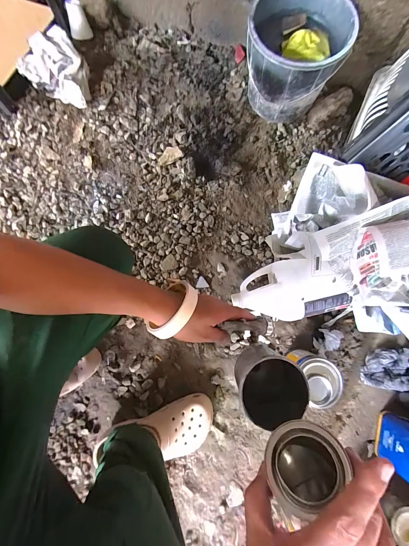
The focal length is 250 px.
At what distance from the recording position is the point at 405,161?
475 mm

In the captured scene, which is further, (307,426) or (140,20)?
(140,20)

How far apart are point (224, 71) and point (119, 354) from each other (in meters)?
0.97

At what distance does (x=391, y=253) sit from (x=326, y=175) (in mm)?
238

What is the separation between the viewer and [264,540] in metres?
0.20

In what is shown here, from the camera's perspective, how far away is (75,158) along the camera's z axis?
81.3cm

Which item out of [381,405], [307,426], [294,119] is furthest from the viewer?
[294,119]

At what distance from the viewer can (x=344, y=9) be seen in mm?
587

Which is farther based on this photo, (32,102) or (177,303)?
(32,102)

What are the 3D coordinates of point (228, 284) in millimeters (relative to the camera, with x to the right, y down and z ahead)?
(72, 31, 737)

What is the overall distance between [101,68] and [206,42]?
1.316ft

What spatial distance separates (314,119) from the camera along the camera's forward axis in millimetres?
750

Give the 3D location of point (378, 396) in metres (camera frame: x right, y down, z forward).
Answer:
(0.417, 0.294, 0.600)

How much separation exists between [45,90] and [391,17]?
1.03 m

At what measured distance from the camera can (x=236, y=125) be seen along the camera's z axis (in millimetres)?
805

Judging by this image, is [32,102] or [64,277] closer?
[64,277]

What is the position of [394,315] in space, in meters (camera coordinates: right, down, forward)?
(0.424, 0.092, 0.547)

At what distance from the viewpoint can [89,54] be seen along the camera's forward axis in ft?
2.93

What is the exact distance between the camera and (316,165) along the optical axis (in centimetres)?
56.6

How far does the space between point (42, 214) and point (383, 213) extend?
0.90m

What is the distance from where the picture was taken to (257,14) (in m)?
0.66

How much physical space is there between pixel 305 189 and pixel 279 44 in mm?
427

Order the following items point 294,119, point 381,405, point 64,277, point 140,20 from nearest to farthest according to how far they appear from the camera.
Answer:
point 64,277 → point 381,405 → point 294,119 → point 140,20
